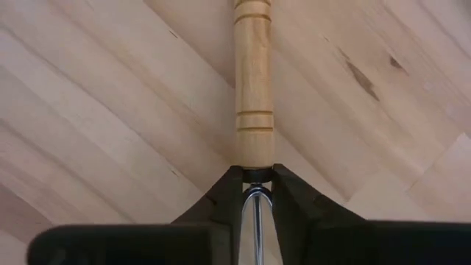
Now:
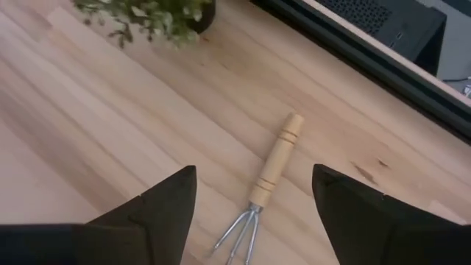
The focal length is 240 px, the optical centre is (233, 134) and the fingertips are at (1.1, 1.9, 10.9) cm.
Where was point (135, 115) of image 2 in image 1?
out of view
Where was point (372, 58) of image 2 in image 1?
out of view
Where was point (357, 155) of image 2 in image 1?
[355, 44]
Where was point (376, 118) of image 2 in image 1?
out of view
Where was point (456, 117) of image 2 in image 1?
out of view
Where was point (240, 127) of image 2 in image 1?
out of view
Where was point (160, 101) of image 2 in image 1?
out of view
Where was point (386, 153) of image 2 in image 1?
[404, 45]
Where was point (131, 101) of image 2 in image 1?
out of view
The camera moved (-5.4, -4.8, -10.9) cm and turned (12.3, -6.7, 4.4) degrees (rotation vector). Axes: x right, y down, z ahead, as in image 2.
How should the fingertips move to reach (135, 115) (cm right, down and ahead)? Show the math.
Same point in image 1: out of view, so can't triangulate
Depth by eye ≈ 25.6 cm
Right of the camera = (x − centre x) × depth ÷ focal length = (135 − 233) × 25.6 ÷ 240 = -10.5 cm
Down from the camera = (y − centre y) × depth ÷ focal length = (115 − 134) × 25.6 ÷ 240 = -2.0 cm
Offset = (right, down, depth) − fingertips = (-10.5, -2.0, 25.6) − (1.1, 1.9, 10.9) = (-11.6, -3.9, 14.7) cm
Between the fingers? no
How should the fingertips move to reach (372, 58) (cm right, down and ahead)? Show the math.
Same point in image 1: out of view, so can't triangulate
Depth by eye ≈ 23.2 cm
Right of the camera ≈ 13.7 cm
Down from the camera ≈ -7.4 cm
Offset = (right, down, depth) − fingertips = (13.7, -7.4, 23.2) − (1.1, 1.9, 10.9) = (12.6, -9.3, 12.3) cm
Between the fingers? no
